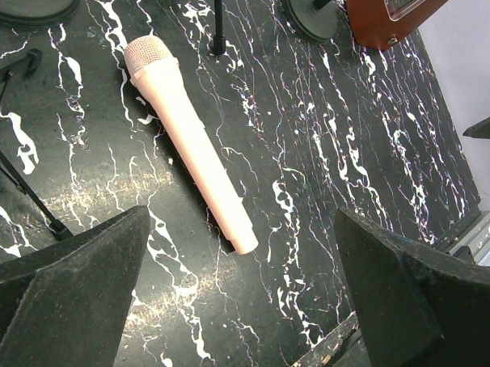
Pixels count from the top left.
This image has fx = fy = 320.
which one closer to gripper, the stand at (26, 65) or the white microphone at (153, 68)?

The white microphone is the closer one.

